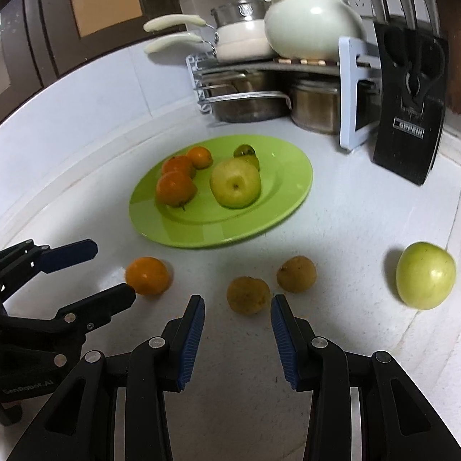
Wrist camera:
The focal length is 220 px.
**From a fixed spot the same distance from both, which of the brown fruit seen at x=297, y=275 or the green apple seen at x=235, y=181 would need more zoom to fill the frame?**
the brown fruit

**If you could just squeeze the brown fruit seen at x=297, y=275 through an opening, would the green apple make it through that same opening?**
no

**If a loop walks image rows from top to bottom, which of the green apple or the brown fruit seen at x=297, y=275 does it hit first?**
the green apple

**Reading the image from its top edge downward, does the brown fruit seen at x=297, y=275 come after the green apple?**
yes

